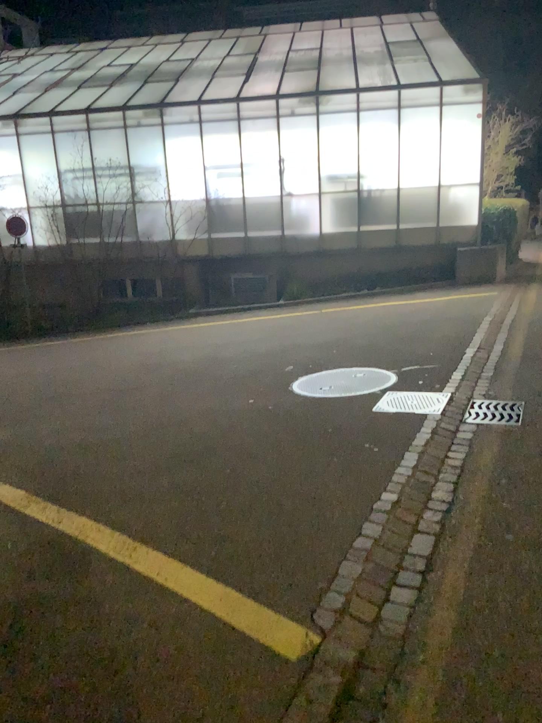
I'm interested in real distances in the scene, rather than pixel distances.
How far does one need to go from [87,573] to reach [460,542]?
1694mm

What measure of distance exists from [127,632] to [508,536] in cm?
172

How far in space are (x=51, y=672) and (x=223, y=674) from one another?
1.98 feet

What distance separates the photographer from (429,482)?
11.0ft

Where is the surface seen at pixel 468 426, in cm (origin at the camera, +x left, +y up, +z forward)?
(-138, -51, 419)

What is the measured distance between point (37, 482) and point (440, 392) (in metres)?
3.10

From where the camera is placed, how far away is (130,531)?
121 inches

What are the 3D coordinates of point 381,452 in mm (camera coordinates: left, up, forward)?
(-701, -619, 3793)

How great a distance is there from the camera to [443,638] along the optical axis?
7.08 ft

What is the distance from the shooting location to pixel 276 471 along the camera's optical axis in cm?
363

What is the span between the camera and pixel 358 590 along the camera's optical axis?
244 cm

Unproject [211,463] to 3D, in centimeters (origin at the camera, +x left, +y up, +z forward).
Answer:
(37, -71, 389)

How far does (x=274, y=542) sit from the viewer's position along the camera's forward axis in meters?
2.81

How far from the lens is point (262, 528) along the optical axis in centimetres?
296

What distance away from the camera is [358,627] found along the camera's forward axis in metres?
2.24

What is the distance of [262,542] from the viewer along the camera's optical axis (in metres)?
2.82

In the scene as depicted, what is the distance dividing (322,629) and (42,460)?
2.79 m
